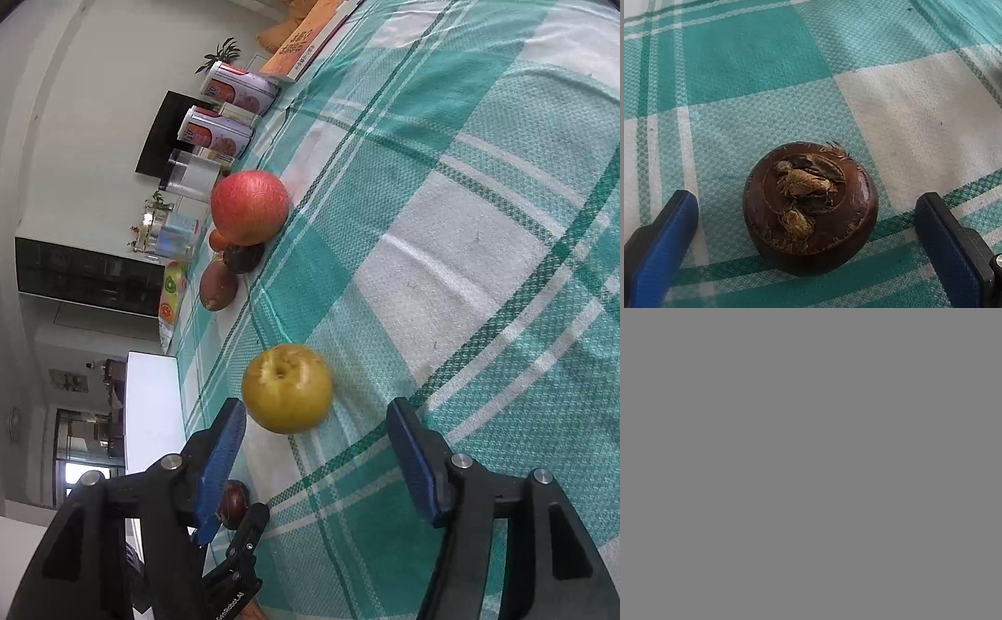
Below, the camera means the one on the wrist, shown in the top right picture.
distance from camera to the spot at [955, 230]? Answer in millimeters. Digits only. 90
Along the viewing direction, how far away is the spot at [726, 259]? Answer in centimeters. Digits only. 11.0
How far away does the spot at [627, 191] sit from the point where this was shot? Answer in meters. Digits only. 0.120
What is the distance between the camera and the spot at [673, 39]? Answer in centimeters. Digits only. 17.1
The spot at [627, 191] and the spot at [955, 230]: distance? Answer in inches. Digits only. 5.0
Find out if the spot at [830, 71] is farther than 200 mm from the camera no
